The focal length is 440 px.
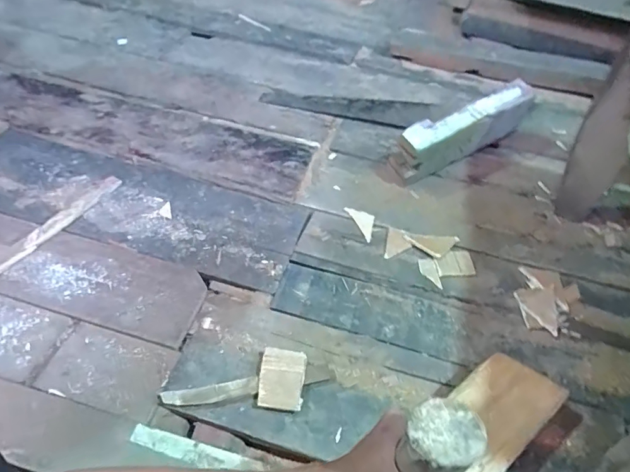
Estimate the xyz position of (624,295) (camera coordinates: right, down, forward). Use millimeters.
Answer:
(531, 102, 764)

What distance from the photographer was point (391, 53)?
1.164m

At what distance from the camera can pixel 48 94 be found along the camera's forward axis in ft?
3.292

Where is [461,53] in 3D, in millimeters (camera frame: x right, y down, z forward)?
(374, -466, 1138)

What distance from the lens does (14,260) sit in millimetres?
711

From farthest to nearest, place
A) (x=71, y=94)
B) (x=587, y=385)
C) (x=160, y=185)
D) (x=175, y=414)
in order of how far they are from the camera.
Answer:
(x=71, y=94) > (x=160, y=185) > (x=587, y=385) > (x=175, y=414)

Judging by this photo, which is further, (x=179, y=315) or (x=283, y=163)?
(x=283, y=163)

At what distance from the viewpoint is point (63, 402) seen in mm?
588

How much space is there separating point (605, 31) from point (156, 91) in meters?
1.101

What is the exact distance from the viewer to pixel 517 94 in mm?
908

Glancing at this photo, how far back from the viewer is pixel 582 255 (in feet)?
2.675

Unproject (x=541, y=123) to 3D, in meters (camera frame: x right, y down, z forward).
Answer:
(0.544, -0.269, 1.067)

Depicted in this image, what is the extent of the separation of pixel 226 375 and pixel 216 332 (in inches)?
2.98

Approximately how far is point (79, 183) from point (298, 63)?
2.064ft

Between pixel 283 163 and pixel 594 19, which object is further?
pixel 594 19

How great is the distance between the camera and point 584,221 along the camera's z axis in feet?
2.840

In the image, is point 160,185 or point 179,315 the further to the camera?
point 160,185

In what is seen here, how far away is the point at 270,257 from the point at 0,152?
585mm

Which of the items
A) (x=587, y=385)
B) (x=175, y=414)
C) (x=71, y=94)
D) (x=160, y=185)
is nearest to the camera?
(x=175, y=414)

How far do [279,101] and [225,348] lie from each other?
2.012 feet

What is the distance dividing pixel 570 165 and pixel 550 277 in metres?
0.218

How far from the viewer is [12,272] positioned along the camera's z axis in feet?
2.293

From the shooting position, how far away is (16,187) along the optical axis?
2.707ft
